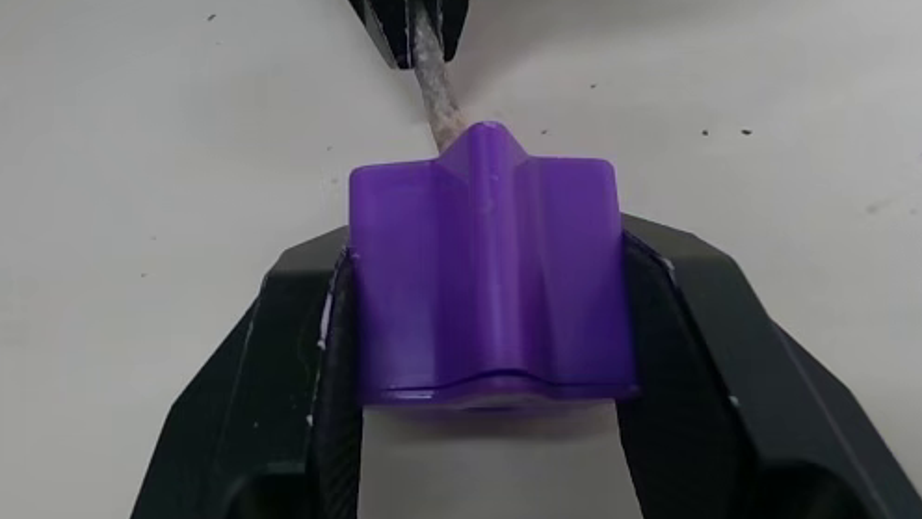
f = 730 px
width of the purple block (cm): 3.0
